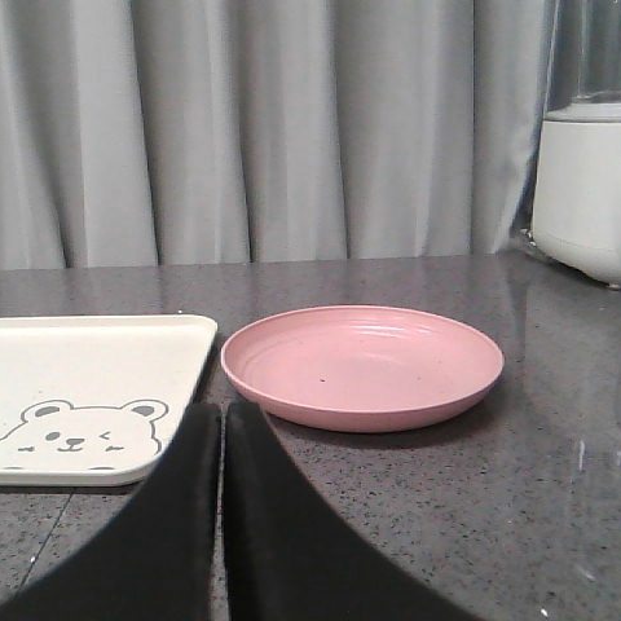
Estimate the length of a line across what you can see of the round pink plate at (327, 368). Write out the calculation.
Real span ≈ 19.0 cm
Edges: (224, 368), (501, 368)
Apparent span = 501 - 224 = 277 px
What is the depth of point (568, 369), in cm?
48.2
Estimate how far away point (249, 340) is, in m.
0.525
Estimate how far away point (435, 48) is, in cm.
76.8
